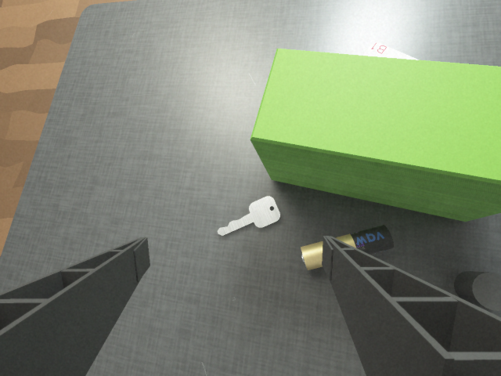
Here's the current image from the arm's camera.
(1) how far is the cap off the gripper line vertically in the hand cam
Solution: 4.0 cm down
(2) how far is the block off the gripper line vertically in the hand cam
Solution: 5.8 cm up
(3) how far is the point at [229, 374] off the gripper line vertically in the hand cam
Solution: 12.9 cm down
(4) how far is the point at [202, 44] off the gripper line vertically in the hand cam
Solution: 14.7 cm up
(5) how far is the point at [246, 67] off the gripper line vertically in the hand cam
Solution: 11.8 cm up
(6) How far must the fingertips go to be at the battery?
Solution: roughly 10.9 cm
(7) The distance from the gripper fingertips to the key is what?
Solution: roughly 10.3 cm
